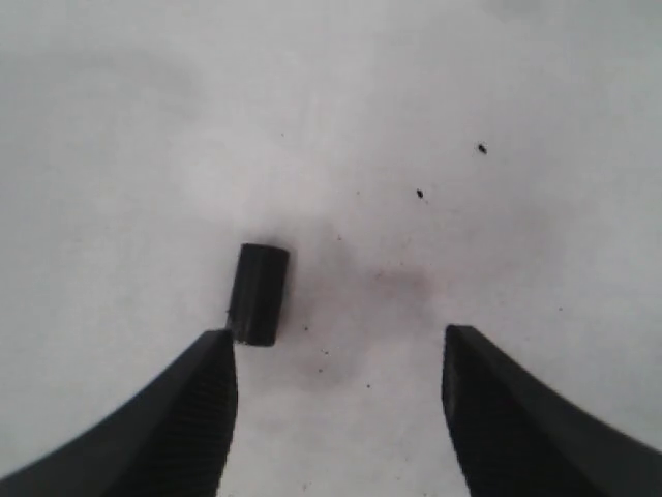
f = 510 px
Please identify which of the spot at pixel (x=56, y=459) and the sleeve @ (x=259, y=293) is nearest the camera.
The spot at pixel (x=56, y=459) is closer to the camera.
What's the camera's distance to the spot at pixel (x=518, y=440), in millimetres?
It's 73 mm away.
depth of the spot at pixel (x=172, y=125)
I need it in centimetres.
19.3 cm, roughly.
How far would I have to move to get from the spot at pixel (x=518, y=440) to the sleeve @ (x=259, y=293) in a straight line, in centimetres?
Straight line: 10.9 cm.
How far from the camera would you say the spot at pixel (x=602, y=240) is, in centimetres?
I'd estimate 19.4 cm.
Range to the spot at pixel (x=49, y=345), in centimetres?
It's roughly 17.8 cm from the lens.
